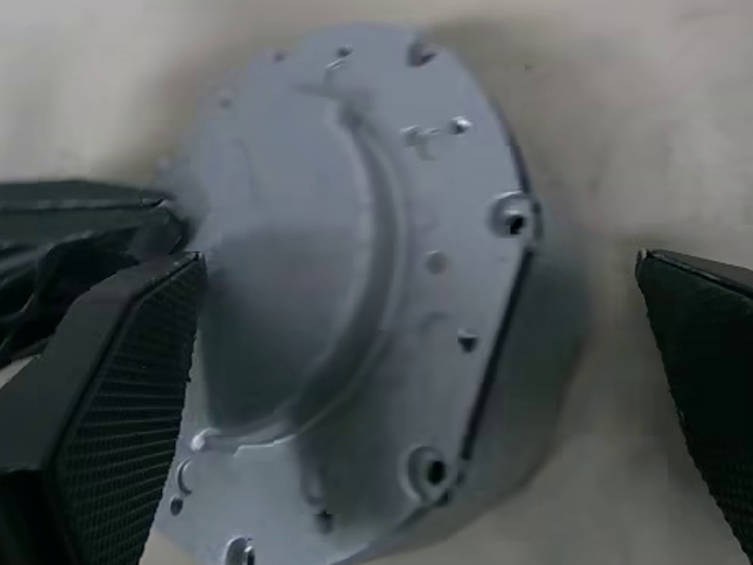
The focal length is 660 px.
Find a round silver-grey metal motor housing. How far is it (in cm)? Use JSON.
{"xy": [391, 329], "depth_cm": 9.1}
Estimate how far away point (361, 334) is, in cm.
9.1
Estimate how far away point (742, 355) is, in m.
0.07
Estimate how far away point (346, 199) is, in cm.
9.8
